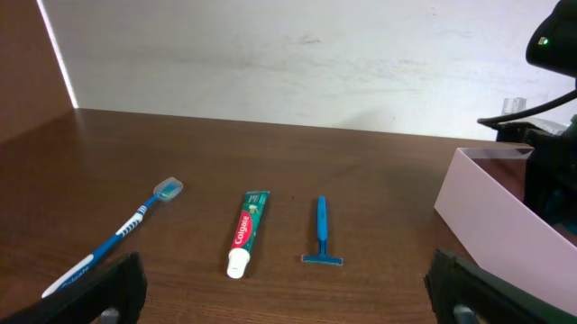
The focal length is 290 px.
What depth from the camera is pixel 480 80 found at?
54.5 cm

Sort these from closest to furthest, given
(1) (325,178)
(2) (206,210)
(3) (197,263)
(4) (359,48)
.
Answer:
1. (3) (197,263)
2. (2) (206,210)
3. (1) (325,178)
4. (4) (359,48)

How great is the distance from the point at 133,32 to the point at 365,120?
49.3cm

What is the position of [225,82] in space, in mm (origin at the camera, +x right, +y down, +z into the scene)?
(-129, -165, 598)

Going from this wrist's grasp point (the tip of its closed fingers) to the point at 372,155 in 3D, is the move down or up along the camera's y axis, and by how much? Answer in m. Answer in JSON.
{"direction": "up", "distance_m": 0.047}

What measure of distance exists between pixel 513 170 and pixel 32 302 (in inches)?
21.40

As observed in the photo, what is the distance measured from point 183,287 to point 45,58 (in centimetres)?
58.5

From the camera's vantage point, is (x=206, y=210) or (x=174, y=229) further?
(x=206, y=210)

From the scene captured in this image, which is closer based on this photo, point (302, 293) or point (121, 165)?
point (302, 293)

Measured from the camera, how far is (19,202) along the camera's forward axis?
1.221 feet

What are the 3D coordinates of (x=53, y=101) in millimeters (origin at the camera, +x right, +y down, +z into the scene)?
(-490, -128, 603)

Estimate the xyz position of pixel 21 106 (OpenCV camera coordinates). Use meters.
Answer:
(-0.497, -0.104, 0.538)

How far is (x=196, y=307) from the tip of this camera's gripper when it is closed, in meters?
0.211

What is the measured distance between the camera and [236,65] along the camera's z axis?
0.578 metres

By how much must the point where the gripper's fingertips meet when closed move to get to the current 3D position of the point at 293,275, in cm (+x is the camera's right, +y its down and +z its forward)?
(0.6, 8.2, 20.3)

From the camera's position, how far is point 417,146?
57.3 cm

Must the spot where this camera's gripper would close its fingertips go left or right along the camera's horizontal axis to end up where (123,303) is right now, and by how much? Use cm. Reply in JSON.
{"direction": "left", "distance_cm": 4.6}

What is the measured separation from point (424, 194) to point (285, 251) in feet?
0.779

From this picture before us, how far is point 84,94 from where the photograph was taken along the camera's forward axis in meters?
0.645

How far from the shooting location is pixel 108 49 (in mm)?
586

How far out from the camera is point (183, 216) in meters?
0.367

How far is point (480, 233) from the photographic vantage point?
1.031 feet

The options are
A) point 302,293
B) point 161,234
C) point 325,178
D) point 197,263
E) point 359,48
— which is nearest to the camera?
point 302,293

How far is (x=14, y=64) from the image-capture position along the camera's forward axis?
52.0cm

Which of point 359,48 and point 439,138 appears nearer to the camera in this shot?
point 359,48

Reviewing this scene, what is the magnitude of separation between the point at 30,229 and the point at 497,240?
510 millimetres

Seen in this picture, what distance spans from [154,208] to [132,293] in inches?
12.50
